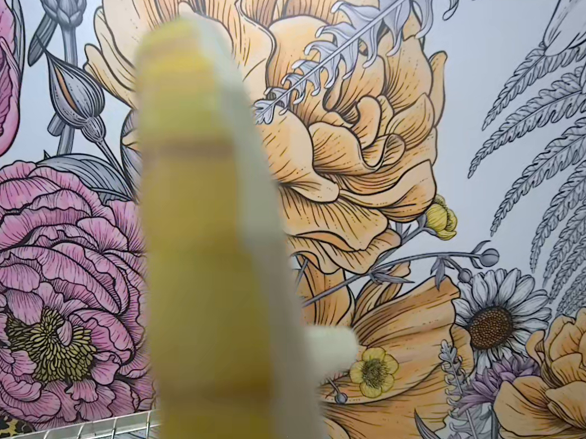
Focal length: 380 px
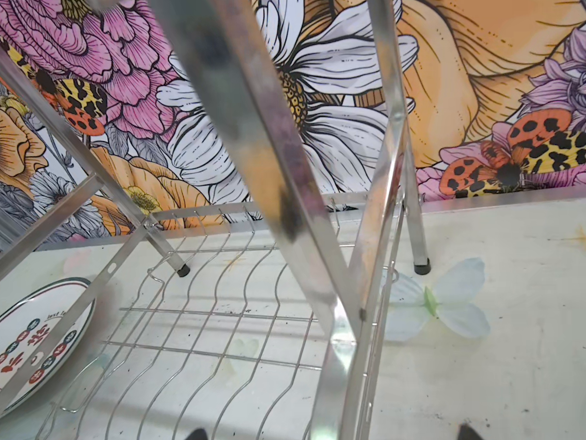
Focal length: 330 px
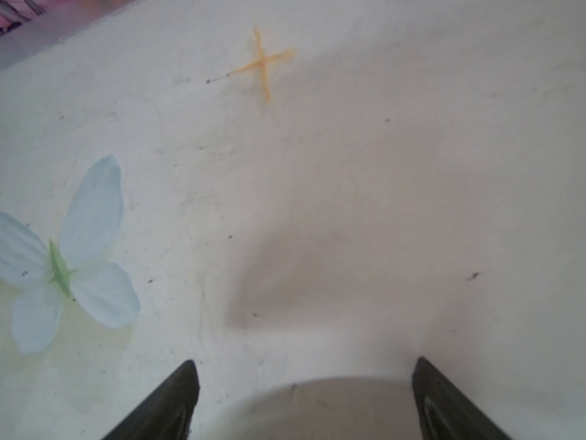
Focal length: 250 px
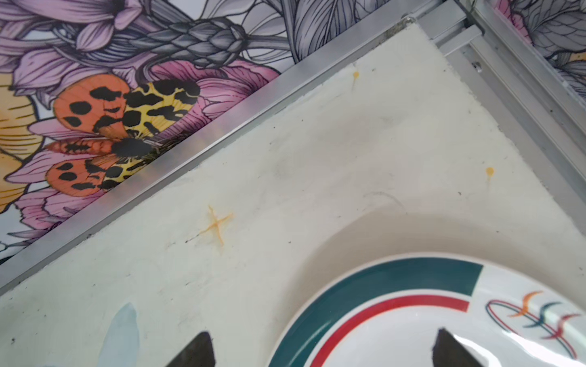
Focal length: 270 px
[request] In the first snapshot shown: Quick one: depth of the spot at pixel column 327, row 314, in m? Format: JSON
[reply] {"result_m": 0.419}
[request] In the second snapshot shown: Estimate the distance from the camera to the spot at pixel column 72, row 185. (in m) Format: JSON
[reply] {"result_m": 0.577}
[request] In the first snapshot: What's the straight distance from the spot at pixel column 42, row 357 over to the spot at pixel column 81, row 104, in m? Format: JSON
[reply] {"result_m": 0.259}
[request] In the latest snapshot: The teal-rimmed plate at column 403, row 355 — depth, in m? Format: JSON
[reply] {"result_m": 0.149}
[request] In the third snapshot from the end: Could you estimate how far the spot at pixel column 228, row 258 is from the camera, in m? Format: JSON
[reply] {"result_m": 0.434}
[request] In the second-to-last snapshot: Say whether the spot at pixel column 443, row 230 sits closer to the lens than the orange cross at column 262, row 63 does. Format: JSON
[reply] {"result": true}
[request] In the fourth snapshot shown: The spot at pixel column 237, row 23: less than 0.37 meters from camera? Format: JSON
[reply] {"result": true}
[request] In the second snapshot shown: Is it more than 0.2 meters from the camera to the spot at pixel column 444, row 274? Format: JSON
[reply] {"result": true}
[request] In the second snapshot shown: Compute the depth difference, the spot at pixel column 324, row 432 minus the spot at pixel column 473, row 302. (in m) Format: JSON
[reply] {"result_m": -0.163}
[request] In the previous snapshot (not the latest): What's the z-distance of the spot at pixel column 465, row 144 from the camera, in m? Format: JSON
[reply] {"result_m": 0.092}
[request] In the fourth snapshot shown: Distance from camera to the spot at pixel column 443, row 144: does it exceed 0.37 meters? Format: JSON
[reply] {"result": false}
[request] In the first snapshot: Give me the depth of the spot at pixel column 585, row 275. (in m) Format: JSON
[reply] {"result_m": 0.436}
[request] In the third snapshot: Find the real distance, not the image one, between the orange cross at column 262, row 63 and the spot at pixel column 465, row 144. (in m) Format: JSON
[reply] {"result_m": 0.093}
